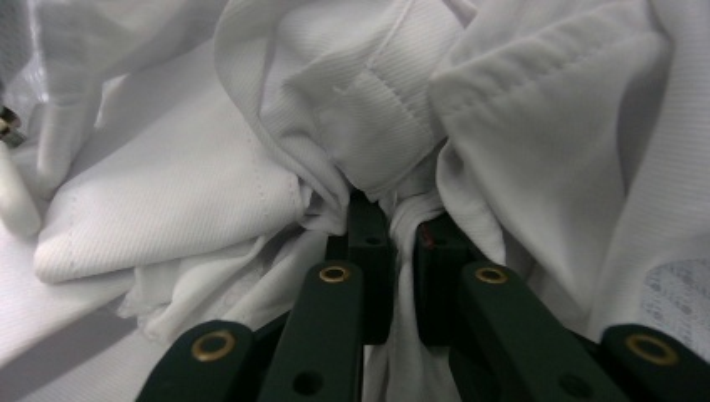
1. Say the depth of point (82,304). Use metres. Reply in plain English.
Point (82,304) lies at roughly 0.102m from the camera.
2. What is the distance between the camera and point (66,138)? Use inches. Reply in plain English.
In camera coordinates, point (66,138) has a depth of 4.6in.
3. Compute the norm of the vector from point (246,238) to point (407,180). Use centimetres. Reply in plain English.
From point (246,238) to point (407,180) it is 4.6cm.
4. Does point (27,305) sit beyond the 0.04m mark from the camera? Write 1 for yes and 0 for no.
1
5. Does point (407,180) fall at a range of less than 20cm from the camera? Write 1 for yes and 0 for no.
1
